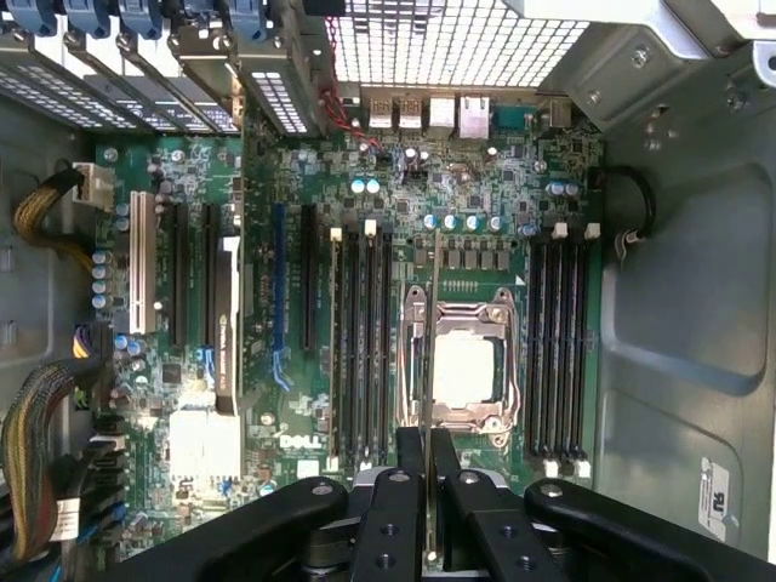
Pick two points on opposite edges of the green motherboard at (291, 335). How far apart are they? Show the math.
True size ≈ 30.5 cm
Edges: (116, 338), (598, 332)
Size in the image = sqrt((598 - 116)^2 + (338 - 332)^2) = 482 px
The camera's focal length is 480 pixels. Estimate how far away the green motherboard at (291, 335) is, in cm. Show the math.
Depth = focal length * true size / size in the image = 480 * 30.5 / 482 = 30.4 cm
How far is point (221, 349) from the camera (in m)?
0.234
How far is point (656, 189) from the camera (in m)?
0.250
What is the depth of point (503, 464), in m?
0.307
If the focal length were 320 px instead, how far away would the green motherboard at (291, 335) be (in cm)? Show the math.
Depth = focal length * true size / size in the image = 320 * 30.5 / 482 = 20.2 cm
